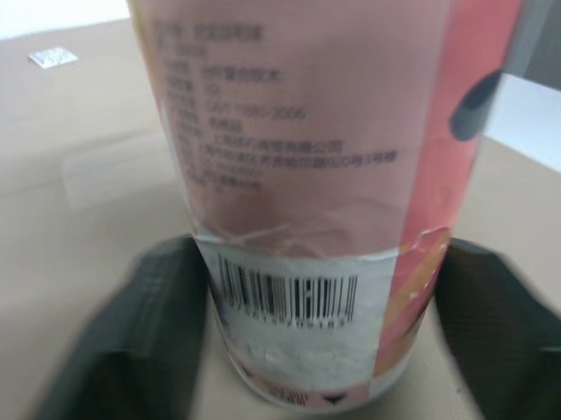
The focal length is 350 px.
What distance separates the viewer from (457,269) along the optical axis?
0.08 m

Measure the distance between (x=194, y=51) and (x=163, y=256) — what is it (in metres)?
0.04

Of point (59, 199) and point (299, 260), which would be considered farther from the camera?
point (59, 199)

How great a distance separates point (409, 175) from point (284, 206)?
2.0 cm

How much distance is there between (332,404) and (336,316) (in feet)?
0.10

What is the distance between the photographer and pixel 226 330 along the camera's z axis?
3.22 inches

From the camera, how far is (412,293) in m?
0.07

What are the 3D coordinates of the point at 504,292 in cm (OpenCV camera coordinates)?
(4.2, 1.6, 6.5)

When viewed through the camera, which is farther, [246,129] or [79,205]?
[79,205]

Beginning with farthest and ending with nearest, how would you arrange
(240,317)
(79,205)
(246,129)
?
(79,205)
(240,317)
(246,129)

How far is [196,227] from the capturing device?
0.07 meters

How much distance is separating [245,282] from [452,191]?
1.66 inches

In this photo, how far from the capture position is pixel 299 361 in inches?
2.86

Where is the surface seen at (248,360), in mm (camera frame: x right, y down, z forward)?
(-7, 35, 80)

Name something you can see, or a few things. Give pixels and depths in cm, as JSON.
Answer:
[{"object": "glossy pink cylindrical tube", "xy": [307, 131], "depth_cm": 5.0}]

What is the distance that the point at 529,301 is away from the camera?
0.06 metres

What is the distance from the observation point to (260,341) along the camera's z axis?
7.3 centimetres

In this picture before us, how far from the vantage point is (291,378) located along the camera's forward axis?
0.250 ft
